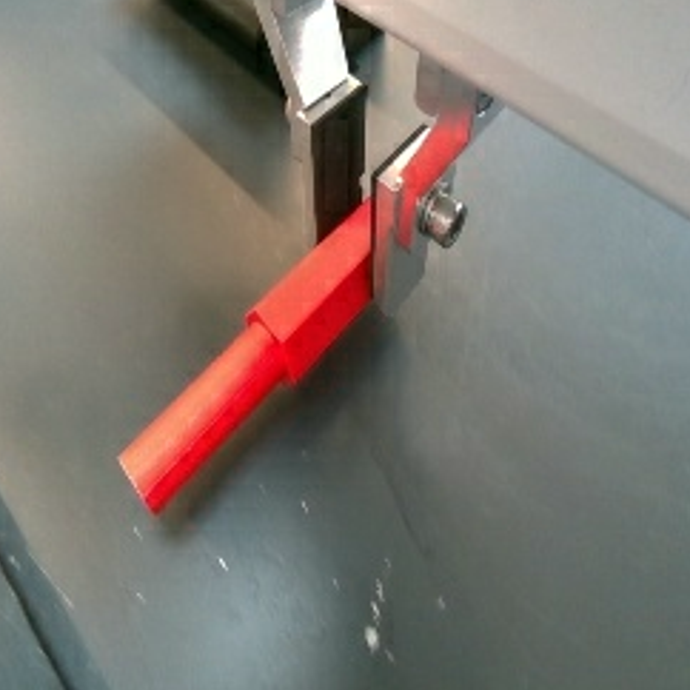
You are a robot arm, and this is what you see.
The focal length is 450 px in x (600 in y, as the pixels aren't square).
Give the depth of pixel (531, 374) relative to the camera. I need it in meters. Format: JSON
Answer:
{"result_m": 0.154}
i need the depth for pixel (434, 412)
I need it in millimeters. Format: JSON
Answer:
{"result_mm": 146}
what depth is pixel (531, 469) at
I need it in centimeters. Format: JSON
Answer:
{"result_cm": 13.9}
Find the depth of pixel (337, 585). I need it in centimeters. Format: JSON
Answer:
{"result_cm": 12.3}
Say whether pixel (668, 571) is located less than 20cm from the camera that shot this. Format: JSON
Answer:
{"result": true}
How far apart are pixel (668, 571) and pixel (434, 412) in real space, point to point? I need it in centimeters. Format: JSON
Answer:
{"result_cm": 7.4}
